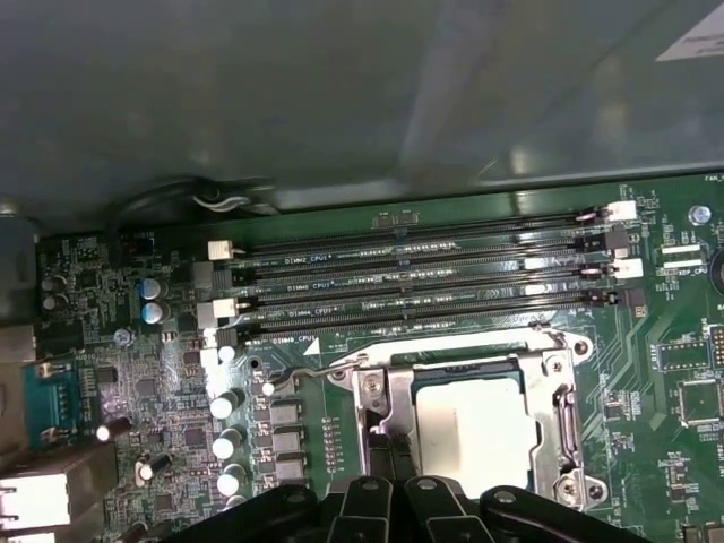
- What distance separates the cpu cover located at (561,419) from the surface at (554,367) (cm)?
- About 2.0 cm
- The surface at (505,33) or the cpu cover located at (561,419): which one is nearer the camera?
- The surface at (505,33)
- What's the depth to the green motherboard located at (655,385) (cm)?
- About 17.2 cm
